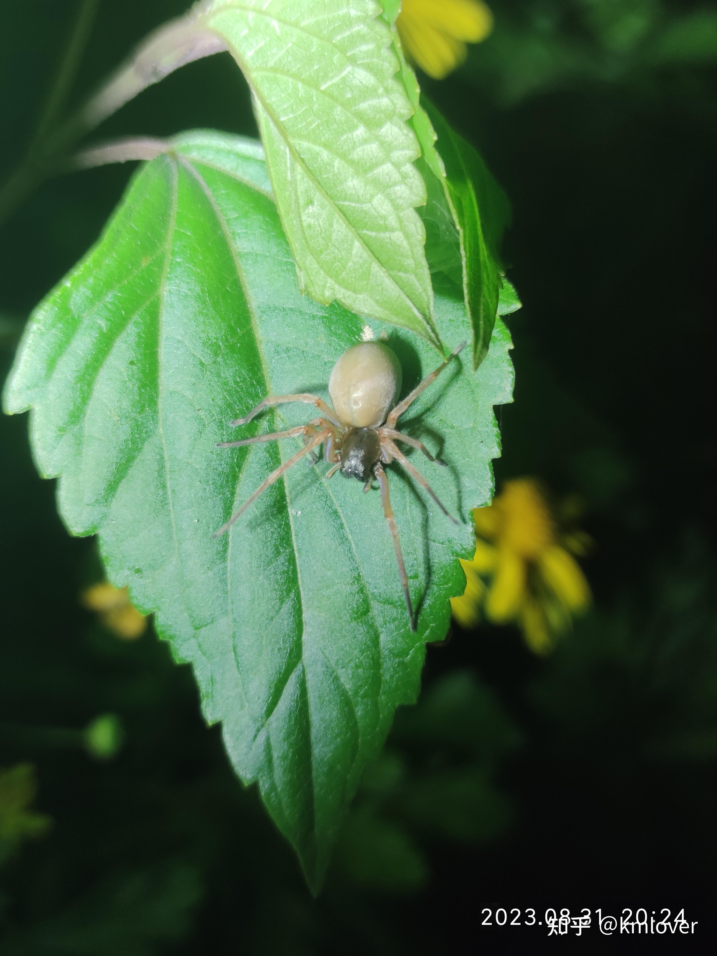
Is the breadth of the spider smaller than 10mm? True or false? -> false
